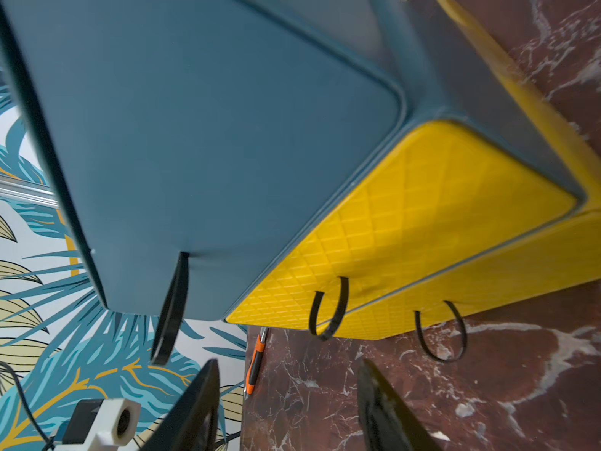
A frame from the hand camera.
> What's the vertical misalignment between the gripper heading and the drawer at (x=449, y=197), seen in the wrist cam?
A: up by 6.1cm
B: down by 6.1cm
A
> Side offset from my fingertips to the drawer at (x=449, y=197)?
A: right by 4.7cm
B: left by 4.7cm
A
> Forward gap along the gripper's pointing direction between gripper tips and the drawer at (x=449, y=197)?
0.9cm
